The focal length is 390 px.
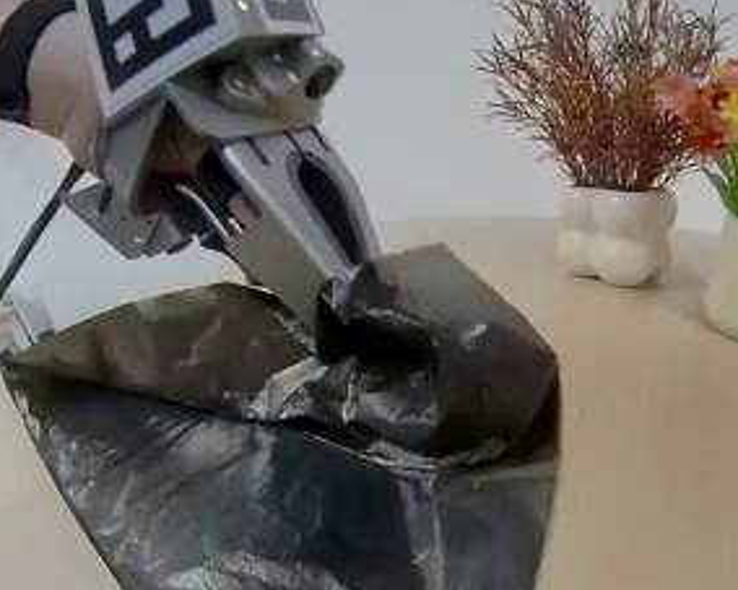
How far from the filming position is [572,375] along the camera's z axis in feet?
0.696

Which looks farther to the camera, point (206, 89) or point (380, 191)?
point (380, 191)

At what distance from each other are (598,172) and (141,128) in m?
0.343

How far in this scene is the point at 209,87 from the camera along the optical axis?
0.153 meters

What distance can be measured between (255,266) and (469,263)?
0.337 meters

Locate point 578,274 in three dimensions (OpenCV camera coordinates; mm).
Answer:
(200, -28, 372)

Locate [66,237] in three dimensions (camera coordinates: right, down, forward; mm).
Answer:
(-1768, -457, 2050)

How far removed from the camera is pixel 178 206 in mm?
178

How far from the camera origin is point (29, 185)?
201.7 cm

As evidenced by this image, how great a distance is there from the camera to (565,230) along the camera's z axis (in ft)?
1.235

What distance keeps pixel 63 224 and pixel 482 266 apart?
2471mm

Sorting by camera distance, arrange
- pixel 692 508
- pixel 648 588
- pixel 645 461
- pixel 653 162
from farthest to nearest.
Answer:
pixel 653 162, pixel 645 461, pixel 692 508, pixel 648 588

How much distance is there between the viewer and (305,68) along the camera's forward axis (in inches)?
7.47

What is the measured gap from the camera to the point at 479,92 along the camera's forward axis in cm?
71.6

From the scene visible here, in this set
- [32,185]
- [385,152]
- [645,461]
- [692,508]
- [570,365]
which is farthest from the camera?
[32,185]

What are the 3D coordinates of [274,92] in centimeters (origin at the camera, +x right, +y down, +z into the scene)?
(-4.0, -9.3, 17.7)

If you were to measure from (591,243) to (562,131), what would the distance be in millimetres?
99

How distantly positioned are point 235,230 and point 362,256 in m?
0.073

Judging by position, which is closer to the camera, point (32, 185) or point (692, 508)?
point (692, 508)

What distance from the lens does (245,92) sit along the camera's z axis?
6.44 inches

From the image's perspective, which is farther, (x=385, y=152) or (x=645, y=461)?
(x=385, y=152)

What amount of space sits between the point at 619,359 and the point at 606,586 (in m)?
0.159

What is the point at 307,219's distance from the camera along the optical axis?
0.557 ft
